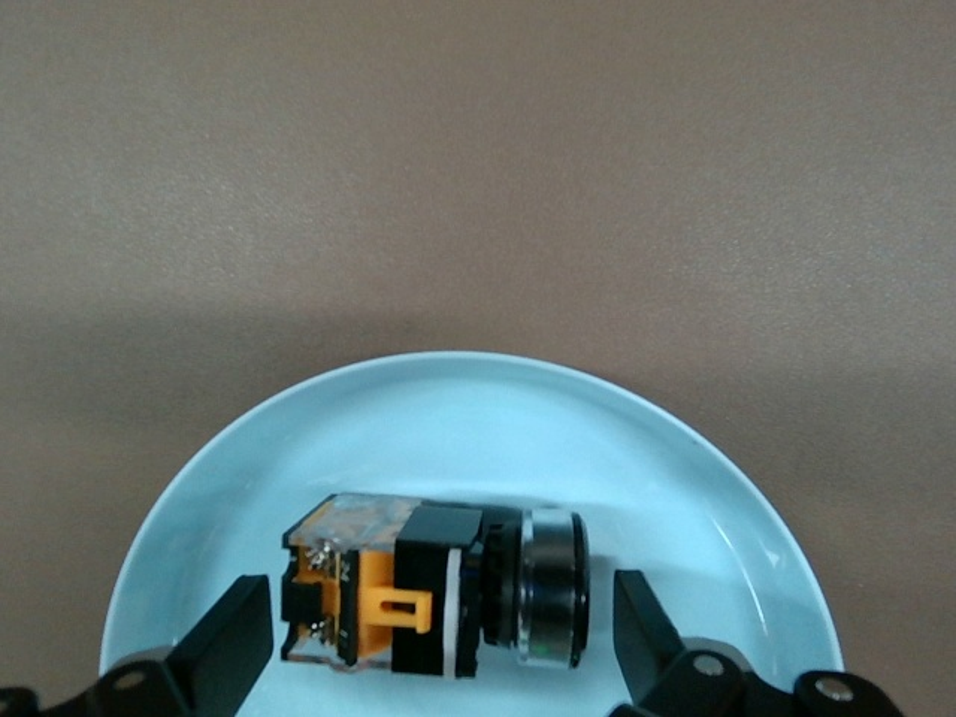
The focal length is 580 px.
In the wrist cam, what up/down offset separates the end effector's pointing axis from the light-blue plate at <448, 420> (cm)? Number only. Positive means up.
4.9
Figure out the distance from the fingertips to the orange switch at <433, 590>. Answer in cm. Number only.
4.5
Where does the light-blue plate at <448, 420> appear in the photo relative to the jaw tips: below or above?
above
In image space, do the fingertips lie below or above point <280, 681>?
above
